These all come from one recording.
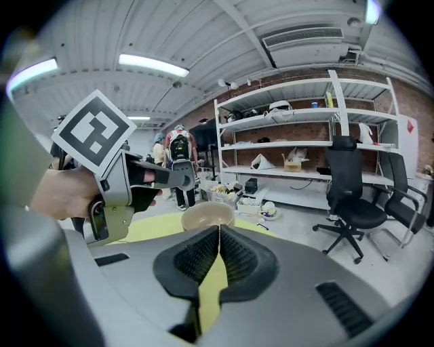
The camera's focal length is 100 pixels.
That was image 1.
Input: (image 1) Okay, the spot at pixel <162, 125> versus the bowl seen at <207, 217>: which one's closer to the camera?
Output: the bowl seen at <207, 217>
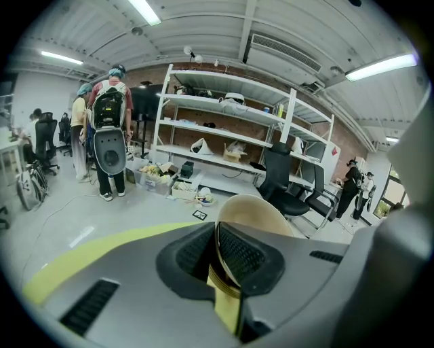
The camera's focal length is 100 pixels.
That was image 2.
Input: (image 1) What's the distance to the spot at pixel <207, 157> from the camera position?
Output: 2.86 m
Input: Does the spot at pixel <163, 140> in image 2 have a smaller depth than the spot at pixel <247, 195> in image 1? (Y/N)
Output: N
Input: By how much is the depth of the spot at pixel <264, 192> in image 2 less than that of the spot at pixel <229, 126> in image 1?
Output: 0.58 m
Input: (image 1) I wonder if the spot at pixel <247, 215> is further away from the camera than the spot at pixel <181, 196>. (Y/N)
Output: N
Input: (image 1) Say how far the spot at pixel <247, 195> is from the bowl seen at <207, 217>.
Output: 1.61 m
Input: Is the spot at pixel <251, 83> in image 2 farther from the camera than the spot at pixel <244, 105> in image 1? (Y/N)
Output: N
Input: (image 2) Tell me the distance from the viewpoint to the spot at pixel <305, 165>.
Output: 1.96 m
